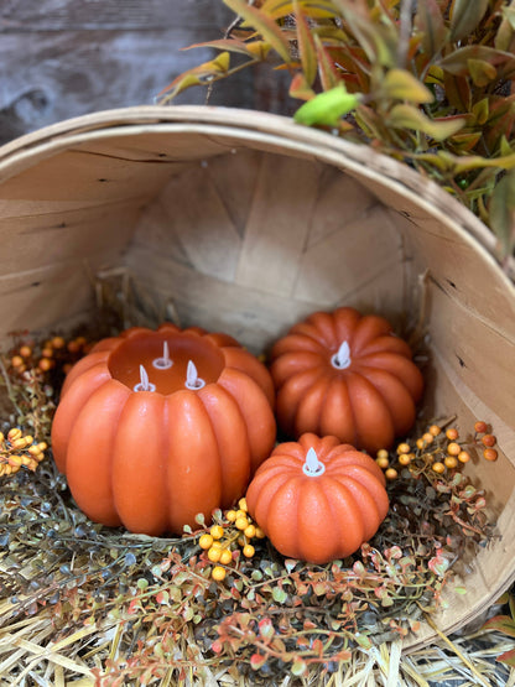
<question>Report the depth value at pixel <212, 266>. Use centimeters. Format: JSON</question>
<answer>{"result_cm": 103.0}</answer>
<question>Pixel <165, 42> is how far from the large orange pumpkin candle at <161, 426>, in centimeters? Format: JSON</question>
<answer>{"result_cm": 52.6}</answer>
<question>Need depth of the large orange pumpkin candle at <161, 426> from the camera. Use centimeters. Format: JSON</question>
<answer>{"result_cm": 79.6}</answer>
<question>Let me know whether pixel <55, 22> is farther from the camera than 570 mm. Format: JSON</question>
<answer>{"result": true}</answer>
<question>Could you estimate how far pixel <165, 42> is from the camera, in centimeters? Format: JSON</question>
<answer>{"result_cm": 110.5}</answer>
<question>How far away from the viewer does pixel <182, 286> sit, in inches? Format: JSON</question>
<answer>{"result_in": 41.2}</answer>
